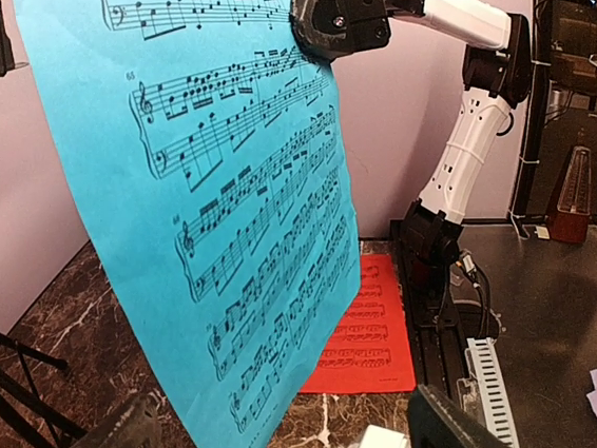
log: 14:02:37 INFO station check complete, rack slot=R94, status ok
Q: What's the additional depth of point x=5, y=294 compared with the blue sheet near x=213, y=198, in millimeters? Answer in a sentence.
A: The additional distance from the camera to point x=5, y=294, beyond the blue sheet near x=213, y=198, is 424 mm.
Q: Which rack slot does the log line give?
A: Rack slot R94
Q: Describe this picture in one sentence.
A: A robot arm with white and black parts holds up a blue page of sheet music, with a red page of music lying on the dark marbled surface behind it.
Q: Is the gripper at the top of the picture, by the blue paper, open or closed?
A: It looks closed on the paper.
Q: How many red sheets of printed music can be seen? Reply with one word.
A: One
